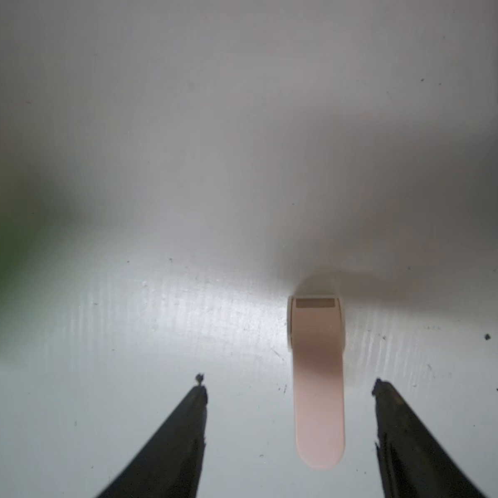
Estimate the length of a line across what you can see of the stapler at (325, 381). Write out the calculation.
True size ≈ 2.2 cm
Opposite edges: (293, 382), (343, 381)
Apparent size = sqrt((343 - 293)^2 + (382 - 381)^2) = 50 px
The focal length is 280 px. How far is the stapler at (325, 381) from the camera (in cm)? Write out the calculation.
Distance = focal length * true size / apparent size = 280 * 2.2 / 50 = 12.3 cm
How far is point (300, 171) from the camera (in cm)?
14.3
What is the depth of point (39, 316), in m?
0.166
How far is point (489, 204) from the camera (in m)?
0.140
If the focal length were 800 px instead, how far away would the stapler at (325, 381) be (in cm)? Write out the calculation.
Distance = focal length * true size / apparent size = 800 * 2.2 / 50 = 35.2 cm
